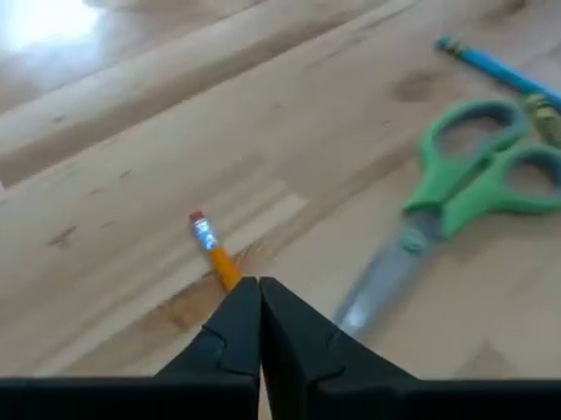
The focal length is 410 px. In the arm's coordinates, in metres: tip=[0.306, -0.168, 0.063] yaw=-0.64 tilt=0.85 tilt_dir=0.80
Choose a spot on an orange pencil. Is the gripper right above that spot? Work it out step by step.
Orange pencil: pixel (226, 268)
Going straight down, the gripper lands at: (229, 346)
Error right in the image ≈ -0.002 m
Error up in the image ≈ 0.033 m
Image right, in the arm's axes = (cos(yaw), sin(yaw)) = (cos(-0.64), sin(-0.64)) = (0.802, -0.597)
Image up, in the arm's axes = (-sin(yaw), cos(yaw)) = (0.597, 0.802)
Move = error right × image right + error up × image up = -0.002 × (0.802, -0.597) + 0.033 × (0.597, 0.802) = (0.018, 0.028) m
Goal = tip + move = (0.306, -0.168) + (0.018, 0.028) = (0.324, -0.140) m
Distance to move = √(0.018² + 0.028²) = 0.033 m
Lined up (within 0.02 m)? 0.033 ≥ 0.02, so no
